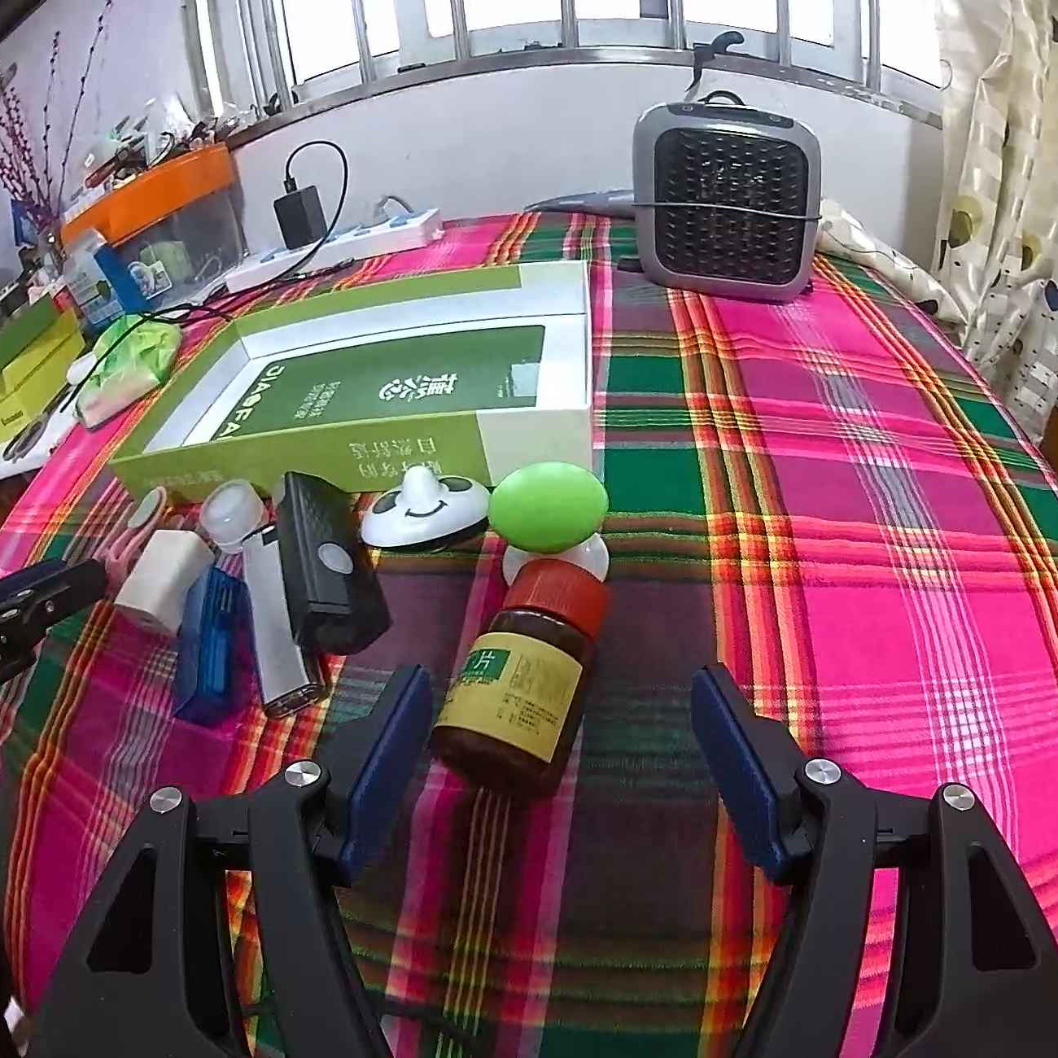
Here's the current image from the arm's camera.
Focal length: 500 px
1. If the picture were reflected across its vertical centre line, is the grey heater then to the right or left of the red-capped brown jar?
Left
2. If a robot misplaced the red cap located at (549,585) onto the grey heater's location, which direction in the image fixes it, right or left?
Left
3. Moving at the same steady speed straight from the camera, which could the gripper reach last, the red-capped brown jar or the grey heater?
The grey heater
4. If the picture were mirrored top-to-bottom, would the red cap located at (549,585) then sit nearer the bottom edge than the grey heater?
No
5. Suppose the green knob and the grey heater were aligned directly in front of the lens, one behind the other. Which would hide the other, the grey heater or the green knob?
The green knob
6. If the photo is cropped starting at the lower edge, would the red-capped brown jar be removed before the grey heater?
Yes
